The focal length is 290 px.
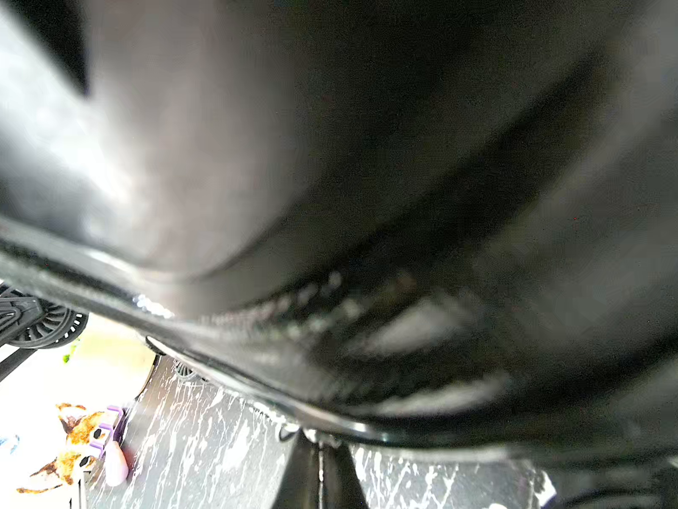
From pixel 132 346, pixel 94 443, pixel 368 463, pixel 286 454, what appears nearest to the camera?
pixel 368 463

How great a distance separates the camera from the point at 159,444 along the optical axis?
34.6 centimetres

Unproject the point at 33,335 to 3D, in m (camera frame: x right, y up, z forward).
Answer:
(-0.253, -0.063, 0.220)

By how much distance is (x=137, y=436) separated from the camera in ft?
1.330

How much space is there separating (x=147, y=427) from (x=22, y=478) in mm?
331

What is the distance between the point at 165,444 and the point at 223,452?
146 millimetres

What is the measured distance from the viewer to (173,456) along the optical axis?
1.016ft

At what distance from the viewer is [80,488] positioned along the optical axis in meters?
0.484

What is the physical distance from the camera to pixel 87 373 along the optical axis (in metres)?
0.432

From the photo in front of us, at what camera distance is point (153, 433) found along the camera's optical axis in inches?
14.70

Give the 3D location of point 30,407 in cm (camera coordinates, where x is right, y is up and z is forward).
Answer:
(-56.7, -26.2, 48.7)

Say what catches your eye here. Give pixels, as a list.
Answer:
- zippers (280, 317)

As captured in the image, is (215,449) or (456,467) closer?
(456,467)

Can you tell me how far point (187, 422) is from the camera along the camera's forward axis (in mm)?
321

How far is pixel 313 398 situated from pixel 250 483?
18.9cm

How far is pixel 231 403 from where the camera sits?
0.276 meters

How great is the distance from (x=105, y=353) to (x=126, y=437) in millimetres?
131

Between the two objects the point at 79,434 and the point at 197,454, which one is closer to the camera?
the point at 197,454
